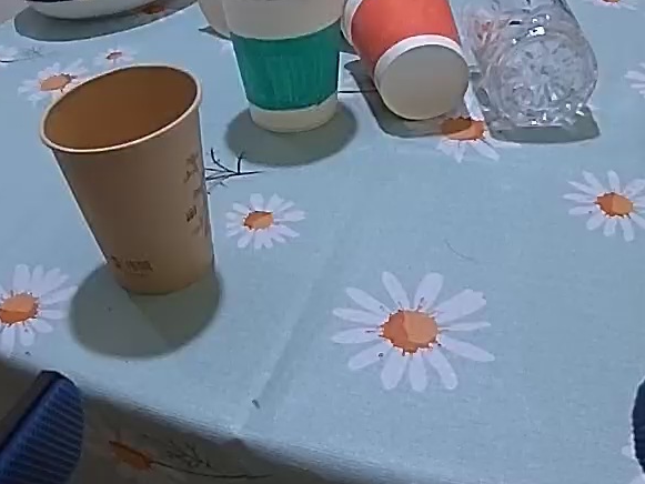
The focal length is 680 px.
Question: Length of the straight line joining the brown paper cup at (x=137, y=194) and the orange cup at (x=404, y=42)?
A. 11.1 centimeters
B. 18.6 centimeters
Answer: B

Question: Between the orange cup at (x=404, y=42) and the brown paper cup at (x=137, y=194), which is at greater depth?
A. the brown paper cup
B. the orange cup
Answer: B

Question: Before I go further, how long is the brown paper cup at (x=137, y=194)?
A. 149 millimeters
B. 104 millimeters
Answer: B

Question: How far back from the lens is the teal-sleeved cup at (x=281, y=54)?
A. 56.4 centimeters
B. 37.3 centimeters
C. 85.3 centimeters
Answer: B

